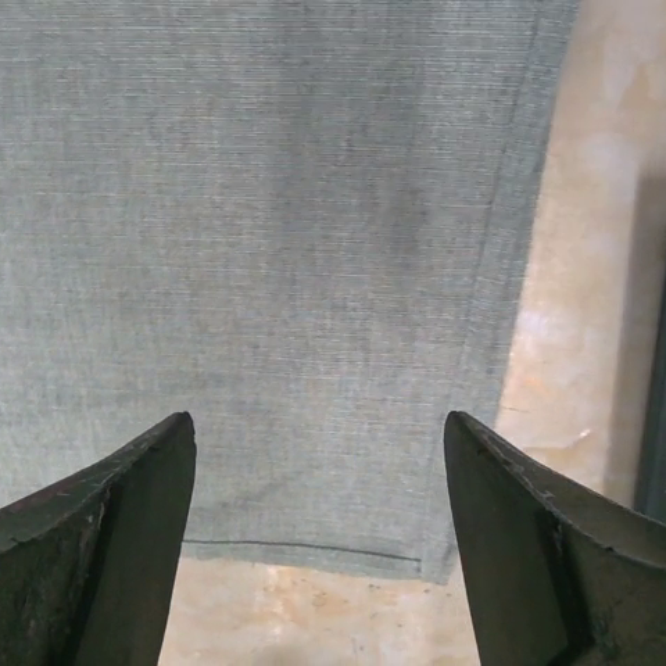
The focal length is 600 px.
- the cloth at [120, 211] left-right relation to gripper: Left.
- TCP to the cloth at [120, 211] along tool axis: 8.6 cm.
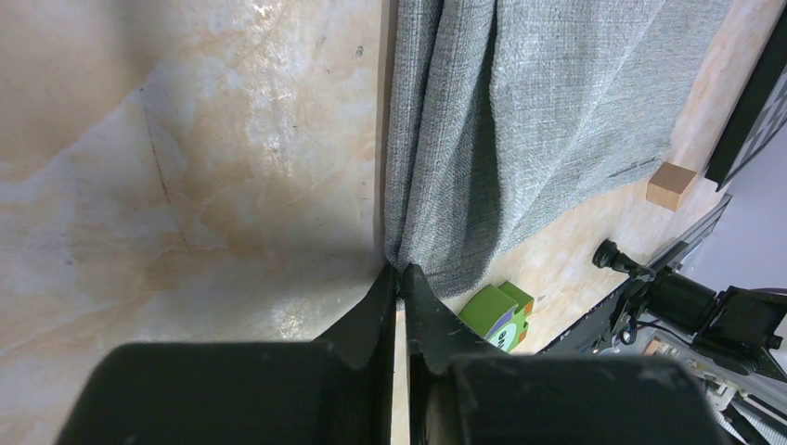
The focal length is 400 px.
- the small tan wooden cube at [670, 183] left-right relation to gripper: Right.
- TCP to the cloth at [542, 83] along tool axis: 4.6 cm.
